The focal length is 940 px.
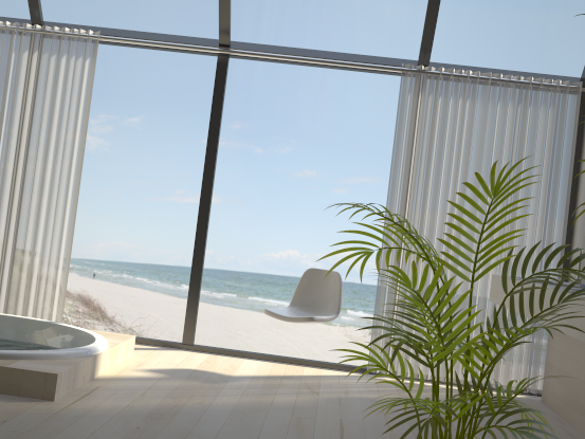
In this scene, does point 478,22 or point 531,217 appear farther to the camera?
point 478,22

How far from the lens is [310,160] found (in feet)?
54.8

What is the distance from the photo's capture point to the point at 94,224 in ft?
53.1

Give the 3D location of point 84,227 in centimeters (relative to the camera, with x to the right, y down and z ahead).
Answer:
(-360, 14, 1612)

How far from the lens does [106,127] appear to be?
1619 cm

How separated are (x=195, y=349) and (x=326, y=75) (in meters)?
10.9

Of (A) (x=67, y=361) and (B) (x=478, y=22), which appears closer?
(A) (x=67, y=361)

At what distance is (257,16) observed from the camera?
1672 cm

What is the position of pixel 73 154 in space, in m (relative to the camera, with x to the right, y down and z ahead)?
(-1.50, -0.44, 6.36)

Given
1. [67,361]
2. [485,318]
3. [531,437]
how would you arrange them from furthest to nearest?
[485,318] → [67,361] → [531,437]

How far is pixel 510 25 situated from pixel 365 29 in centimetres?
252

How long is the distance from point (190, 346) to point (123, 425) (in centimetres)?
246

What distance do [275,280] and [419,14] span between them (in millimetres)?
5384

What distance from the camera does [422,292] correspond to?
6267 millimetres

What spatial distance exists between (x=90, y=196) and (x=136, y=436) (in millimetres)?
12727

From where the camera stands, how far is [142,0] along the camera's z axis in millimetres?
16341

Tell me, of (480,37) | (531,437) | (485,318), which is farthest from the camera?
(480,37)

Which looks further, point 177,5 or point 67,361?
point 177,5

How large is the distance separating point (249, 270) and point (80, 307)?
2.99 metres

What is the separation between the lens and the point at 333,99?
16.7m

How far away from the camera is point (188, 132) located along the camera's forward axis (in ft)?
54.4

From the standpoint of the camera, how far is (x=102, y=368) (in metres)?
5.11

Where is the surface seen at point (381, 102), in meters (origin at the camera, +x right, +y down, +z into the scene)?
(1.58, -2.09, 16.62)
